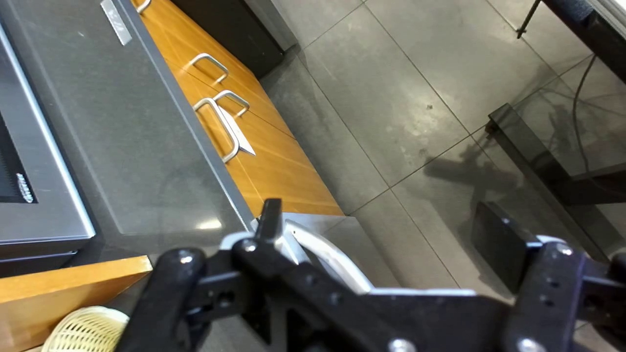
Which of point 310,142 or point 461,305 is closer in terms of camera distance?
point 461,305

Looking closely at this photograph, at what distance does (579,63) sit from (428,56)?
1.476 ft

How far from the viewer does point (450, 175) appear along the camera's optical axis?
1188mm

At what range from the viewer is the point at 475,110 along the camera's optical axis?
3.896 ft

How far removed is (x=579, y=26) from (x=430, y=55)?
38.01 inches

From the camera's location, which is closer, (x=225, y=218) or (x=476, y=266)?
(x=225, y=218)

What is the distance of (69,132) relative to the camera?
0.450 m

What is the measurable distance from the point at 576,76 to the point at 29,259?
54.44 inches

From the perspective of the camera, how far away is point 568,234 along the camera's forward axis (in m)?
1.068

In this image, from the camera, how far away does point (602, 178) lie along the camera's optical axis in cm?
74.3

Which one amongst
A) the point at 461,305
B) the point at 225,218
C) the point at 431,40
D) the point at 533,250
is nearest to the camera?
the point at 461,305

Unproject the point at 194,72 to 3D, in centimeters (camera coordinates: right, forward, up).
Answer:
(-21.4, 64.8, 18.8)

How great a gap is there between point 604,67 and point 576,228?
495 millimetres

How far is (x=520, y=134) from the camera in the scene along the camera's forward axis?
106.6cm

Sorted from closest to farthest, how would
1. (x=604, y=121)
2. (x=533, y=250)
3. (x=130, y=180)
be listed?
1. (x=533, y=250)
2. (x=130, y=180)
3. (x=604, y=121)

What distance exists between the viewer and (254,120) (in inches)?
33.73

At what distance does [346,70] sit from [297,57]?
20.9 cm

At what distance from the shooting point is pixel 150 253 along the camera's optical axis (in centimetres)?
40.2

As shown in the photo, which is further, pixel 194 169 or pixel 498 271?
pixel 194 169

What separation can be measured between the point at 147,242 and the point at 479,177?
3.443ft

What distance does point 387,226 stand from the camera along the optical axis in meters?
1.228

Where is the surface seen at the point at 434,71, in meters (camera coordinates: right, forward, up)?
(0.418, 1.243, 0.363)

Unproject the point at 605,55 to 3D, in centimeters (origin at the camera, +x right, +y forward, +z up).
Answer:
(26.8, 33.0, 11.0)
